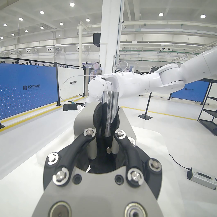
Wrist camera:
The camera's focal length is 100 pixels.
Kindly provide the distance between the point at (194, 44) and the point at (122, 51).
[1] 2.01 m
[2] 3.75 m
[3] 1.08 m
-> [2] 3.75 m
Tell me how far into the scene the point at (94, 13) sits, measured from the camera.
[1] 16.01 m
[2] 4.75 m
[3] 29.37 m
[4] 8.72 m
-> [2] 4.75 m
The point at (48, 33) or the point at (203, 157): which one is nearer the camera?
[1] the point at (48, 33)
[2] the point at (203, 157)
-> [2] the point at (203, 157)
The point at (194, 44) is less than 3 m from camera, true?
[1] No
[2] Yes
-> [1] No
